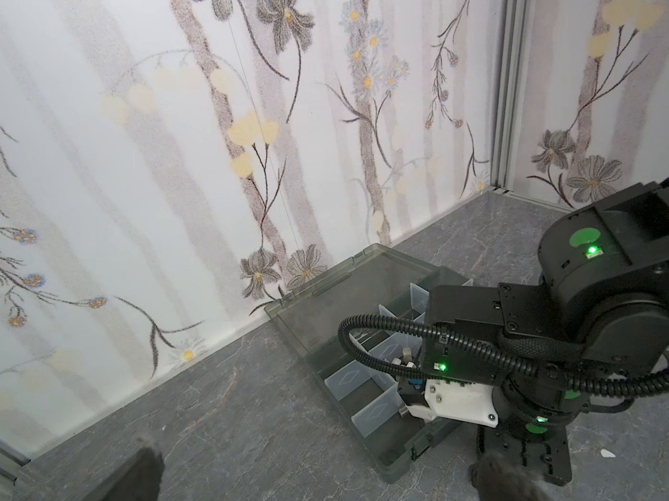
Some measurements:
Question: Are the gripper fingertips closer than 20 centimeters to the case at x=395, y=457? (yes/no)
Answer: No.

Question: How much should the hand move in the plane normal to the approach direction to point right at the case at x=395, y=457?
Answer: Right: 9.7 centimeters, down: 26.5 centimeters.

